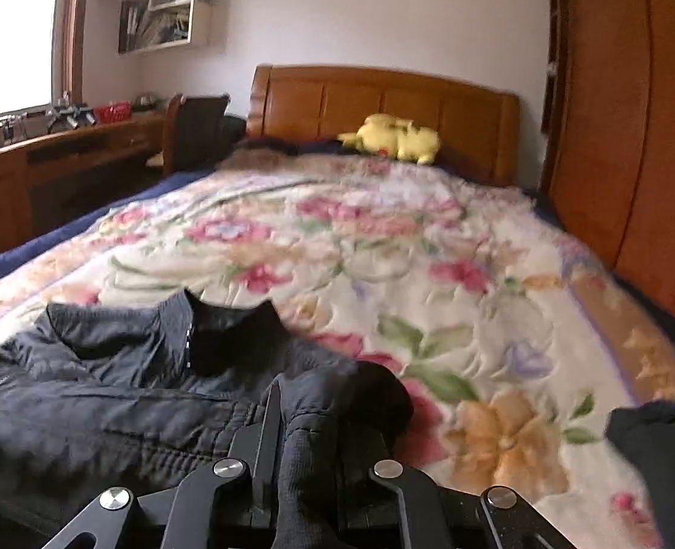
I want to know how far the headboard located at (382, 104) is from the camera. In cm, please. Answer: 185
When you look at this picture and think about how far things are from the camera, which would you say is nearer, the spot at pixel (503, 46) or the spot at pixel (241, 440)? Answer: spot at pixel (241, 440)
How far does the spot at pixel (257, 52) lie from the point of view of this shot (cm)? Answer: 185
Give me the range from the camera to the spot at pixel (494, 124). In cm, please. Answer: 181
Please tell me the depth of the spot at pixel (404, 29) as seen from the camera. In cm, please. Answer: 172
